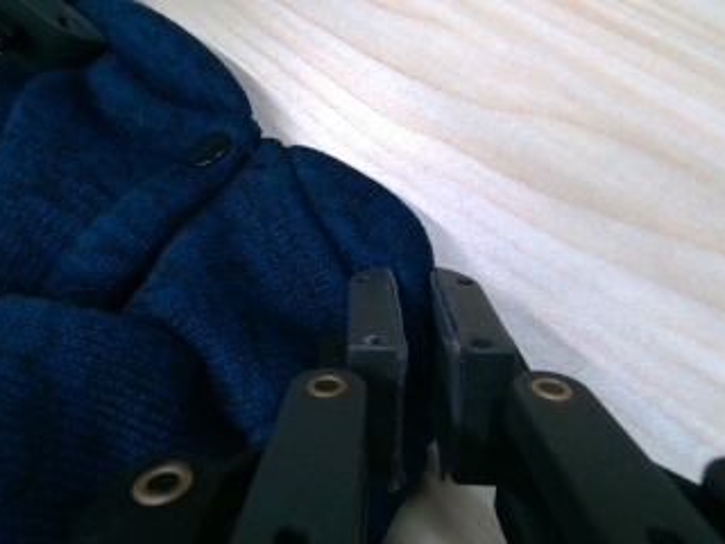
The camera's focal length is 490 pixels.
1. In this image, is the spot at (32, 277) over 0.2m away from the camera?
no
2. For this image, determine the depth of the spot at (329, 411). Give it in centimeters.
6.2
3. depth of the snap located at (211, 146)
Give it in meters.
0.104
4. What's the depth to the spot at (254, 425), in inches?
3.1
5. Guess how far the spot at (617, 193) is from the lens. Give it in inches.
4.9
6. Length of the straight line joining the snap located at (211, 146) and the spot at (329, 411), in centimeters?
6.7
